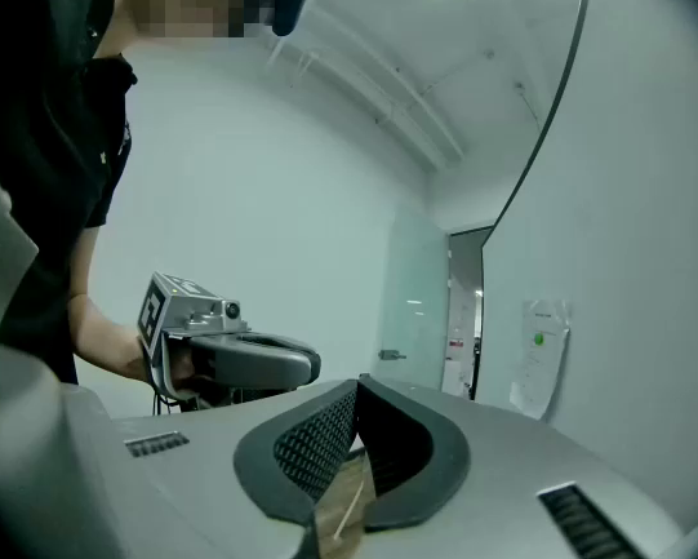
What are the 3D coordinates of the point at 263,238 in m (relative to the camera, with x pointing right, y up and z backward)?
(-0.503, 0.243, -1.097)

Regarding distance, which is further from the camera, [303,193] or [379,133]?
[379,133]

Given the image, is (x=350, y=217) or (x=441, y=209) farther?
(x=441, y=209)

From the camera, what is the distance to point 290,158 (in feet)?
4.080

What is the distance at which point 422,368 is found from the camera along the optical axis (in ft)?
5.556

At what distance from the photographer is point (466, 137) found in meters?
1.885

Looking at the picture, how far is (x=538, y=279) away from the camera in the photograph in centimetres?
37.5

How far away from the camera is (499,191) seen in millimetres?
1672

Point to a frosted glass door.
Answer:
(414, 304)

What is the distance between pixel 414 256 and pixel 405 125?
1.535 metres

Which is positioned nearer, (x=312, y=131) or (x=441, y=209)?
(x=312, y=131)

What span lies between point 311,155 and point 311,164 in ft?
0.289

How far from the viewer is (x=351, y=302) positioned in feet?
4.601

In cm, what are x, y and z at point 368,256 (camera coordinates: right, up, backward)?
(15.4, 18.6, -154.4)

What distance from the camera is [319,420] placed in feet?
0.221

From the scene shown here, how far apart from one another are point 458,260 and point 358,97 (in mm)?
2169

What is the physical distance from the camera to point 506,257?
1.952 ft

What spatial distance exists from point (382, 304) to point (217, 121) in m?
1.772
